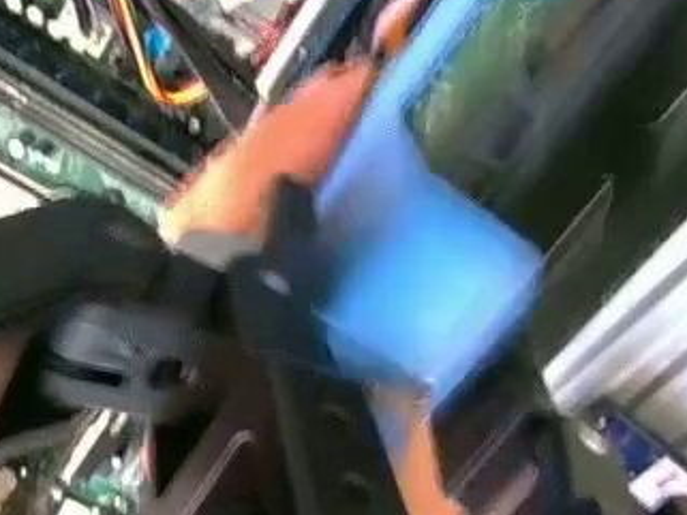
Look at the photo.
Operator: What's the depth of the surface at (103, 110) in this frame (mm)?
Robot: 356 millimetres
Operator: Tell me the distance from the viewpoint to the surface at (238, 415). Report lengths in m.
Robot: 0.091 metres
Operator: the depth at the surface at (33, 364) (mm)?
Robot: 97 millimetres
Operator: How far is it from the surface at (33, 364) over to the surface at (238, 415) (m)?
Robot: 0.026 metres
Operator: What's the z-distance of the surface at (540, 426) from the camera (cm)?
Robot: 12.1 centimetres
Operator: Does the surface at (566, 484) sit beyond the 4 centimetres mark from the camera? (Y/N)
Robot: Y
